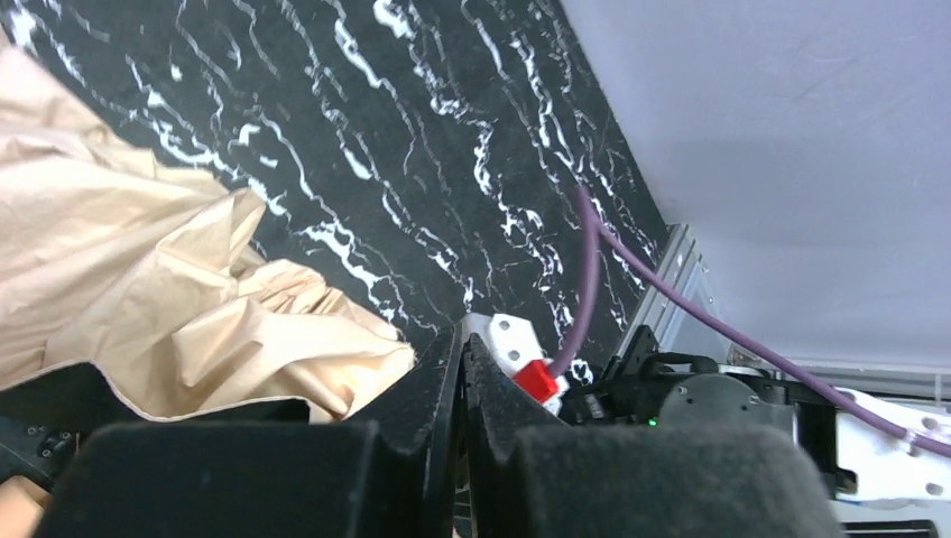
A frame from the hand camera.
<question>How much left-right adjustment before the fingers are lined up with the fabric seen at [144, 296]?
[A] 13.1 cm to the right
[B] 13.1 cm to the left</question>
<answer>B</answer>
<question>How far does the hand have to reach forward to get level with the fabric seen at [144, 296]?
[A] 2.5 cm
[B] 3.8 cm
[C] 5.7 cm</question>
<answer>B</answer>
